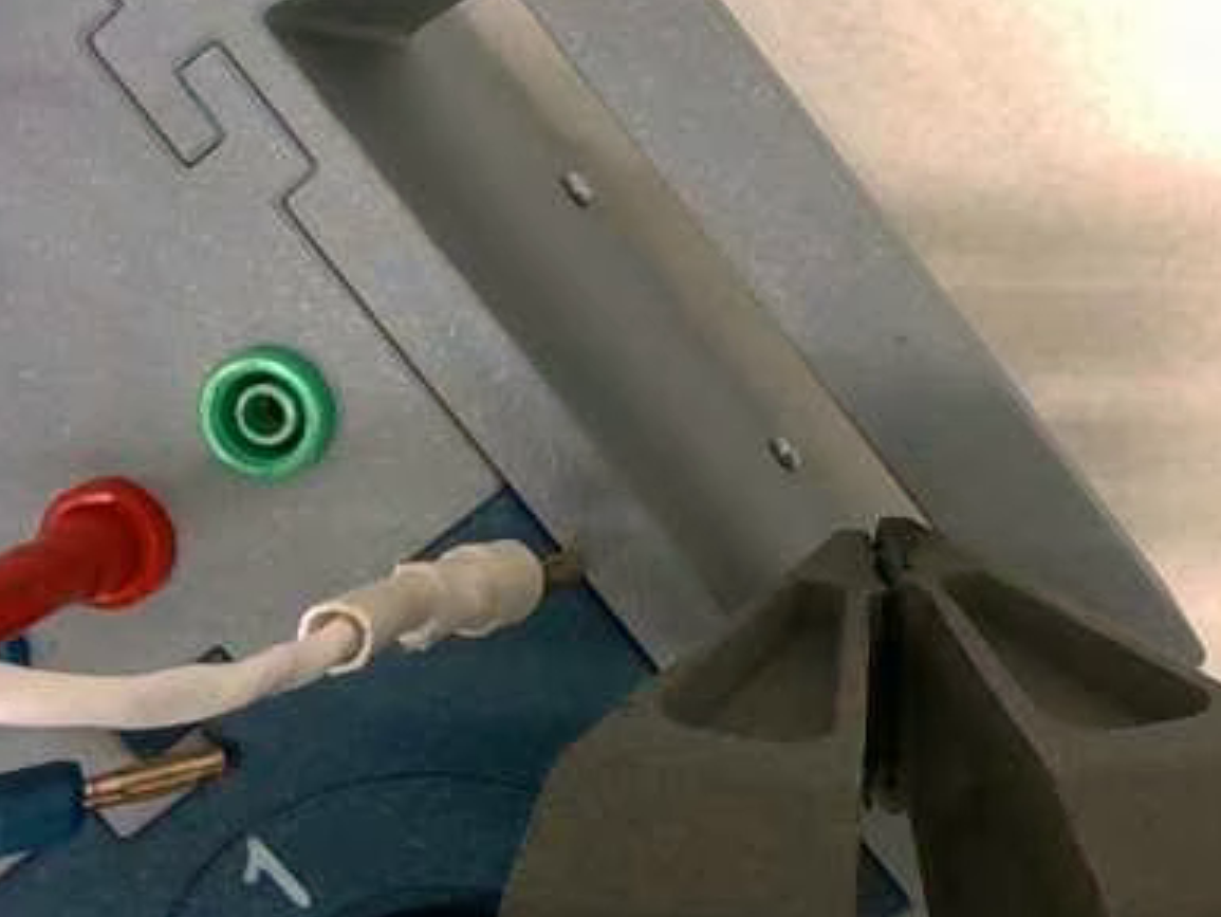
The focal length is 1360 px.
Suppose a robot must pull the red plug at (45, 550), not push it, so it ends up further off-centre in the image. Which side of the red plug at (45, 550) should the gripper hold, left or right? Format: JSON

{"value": "left"}

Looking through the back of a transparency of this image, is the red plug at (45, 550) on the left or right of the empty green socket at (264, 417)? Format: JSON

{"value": "right"}

